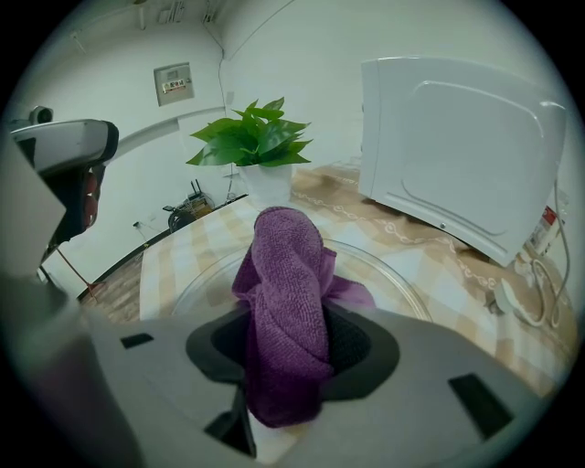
Give the range difference of the point at 194,183 relative to the cloth at 288,293. Tell me briefly.
Depth difference is 157.4cm.
Is the plant at 251,142 at less than 10cm from the camera? (Y/N)
N
Let me check the distance from the cloth at 288,293 to the plant at 251,142. Tell me briefly.
roughly 23.2cm
Could you estimate how far the point at 389,148 is from the camera? Tell me briefly.
It's roughly 16.6cm from the lens.
How far is the point at 349,162 from where the picture was taken? Tell me briefly.
Looks like 57.0cm.
